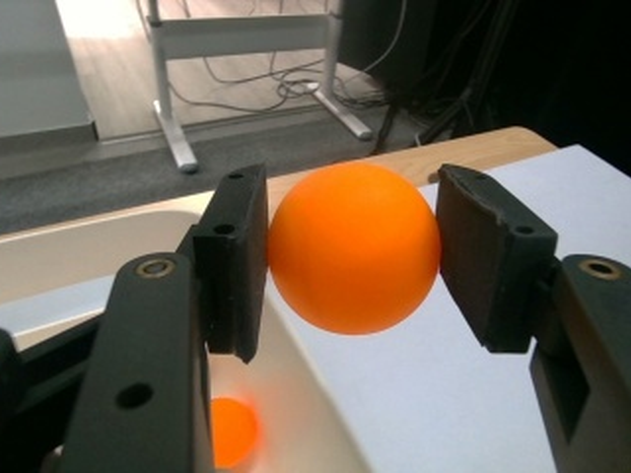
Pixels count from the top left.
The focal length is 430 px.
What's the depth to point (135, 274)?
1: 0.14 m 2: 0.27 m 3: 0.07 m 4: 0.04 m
3
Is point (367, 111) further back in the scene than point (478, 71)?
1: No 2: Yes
2
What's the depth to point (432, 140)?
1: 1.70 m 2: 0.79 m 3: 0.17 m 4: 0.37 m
1
